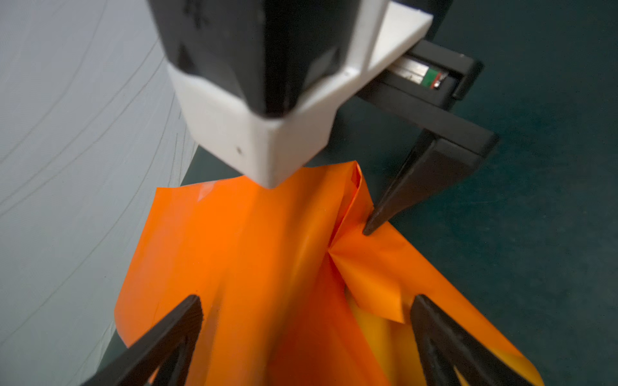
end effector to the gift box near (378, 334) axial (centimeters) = 1.2
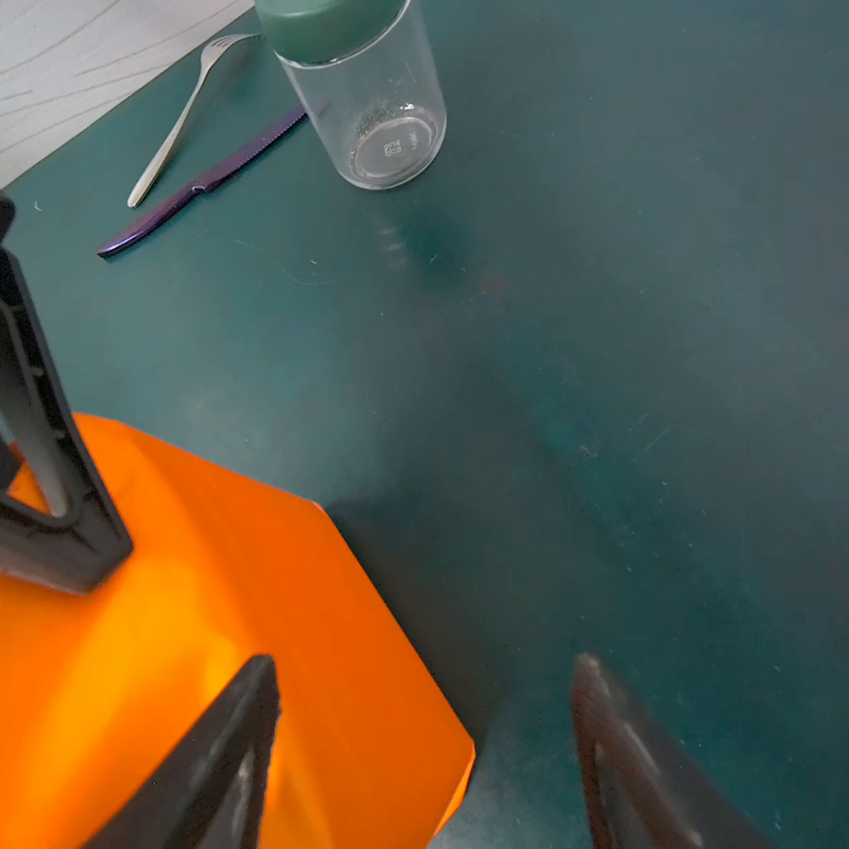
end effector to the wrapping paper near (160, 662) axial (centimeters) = 1.5
